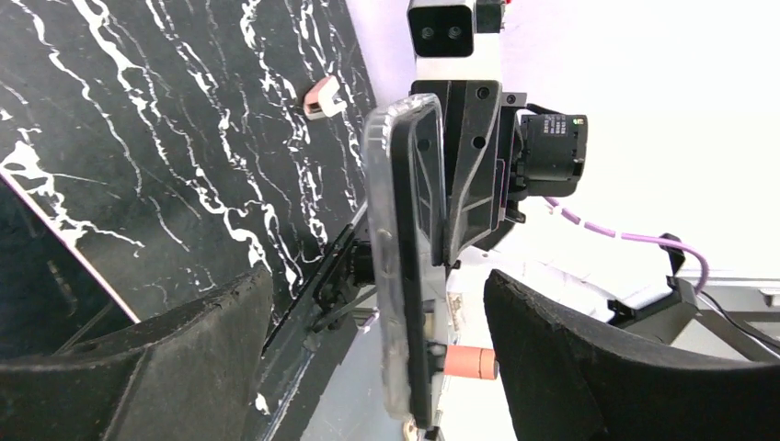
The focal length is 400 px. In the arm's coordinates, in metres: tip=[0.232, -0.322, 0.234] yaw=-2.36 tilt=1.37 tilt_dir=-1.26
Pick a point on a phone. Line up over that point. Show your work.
Phone: pixel (402, 146)
Spot straight below the gripper: (61, 278)
Gap right in the picture ≈ -0.008 m, ignoring height (the point only appears right of the landing spot because of the viewpoint)
Gap up in the picture ≈ 0.045 m
Picture right, in the arm's axes = (cos(yaw), sin(yaw)) = (cos(-2.36), sin(-2.36)) = (-0.710, -0.704)
Picture up, in the arm's axes = (-sin(yaw), cos(yaw)) = (0.704, -0.710)
Move = gap right · picture right + gap up · picture up = -0.008 · (-0.710, -0.704) + 0.045 · (0.704, -0.710) = (0.037, -0.026) m
Goal = tip + move = (0.232, -0.322) + (0.037, -0.026) = (0.269, -0.348) m
Length of the move = √(0.037² + (-0.026)²) = 0.045 m
Lined up before moving (within 0.02 m)? 0.045 ≥ 0.02, so no
